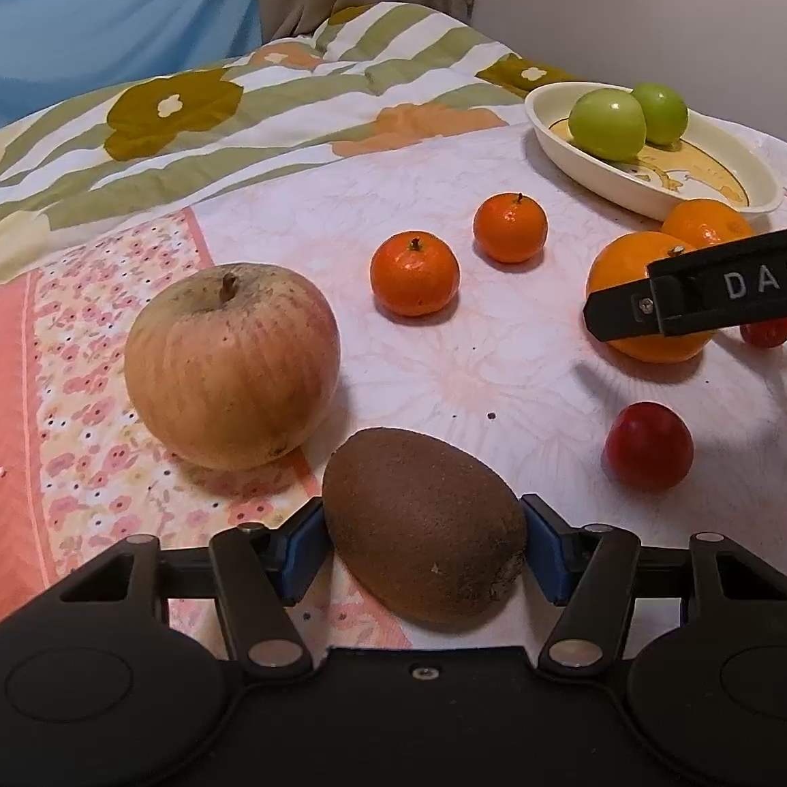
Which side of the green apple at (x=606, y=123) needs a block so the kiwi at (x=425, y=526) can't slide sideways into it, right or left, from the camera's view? Left
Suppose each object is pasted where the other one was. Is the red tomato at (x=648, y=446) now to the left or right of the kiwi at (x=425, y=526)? Left
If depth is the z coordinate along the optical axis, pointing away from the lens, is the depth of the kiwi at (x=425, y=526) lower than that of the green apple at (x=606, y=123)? Yes
